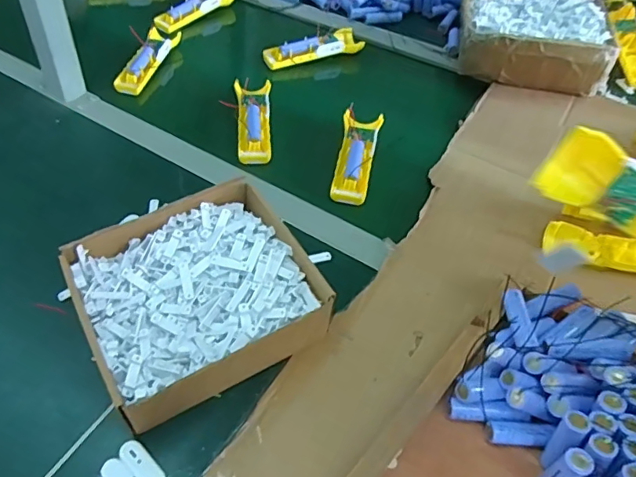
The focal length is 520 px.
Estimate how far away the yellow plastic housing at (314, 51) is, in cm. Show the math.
Edges: (263, 62), (363, 41)
Real size: about 16.7 cm
Apparent size = sqrt((363 - 263)^2 + (62 - 41)^2) = 102 px
Depth = focal length * real size / apparent size = 520 * 16.7 / 102 = 85.1 cm
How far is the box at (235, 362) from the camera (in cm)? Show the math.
Edges: (92, 357), (305, 251)
Real size: about 23.5 cm
Apparent size = sqrt((305 - 92)^2 + (357 - 251)^2) = 238 px
Depth = focal length * real size / apparent size = 520 * 23.5 / 238 = 51.3 cm
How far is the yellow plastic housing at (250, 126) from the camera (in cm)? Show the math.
Edges: (267, 79), (267, 163)
Real size: about 11.8 cm
Apparent size = 163 - 79 = 84 px
Depth = focal length * real size / apparent size = 520 * 11.8 / 84 = 73.0 cm
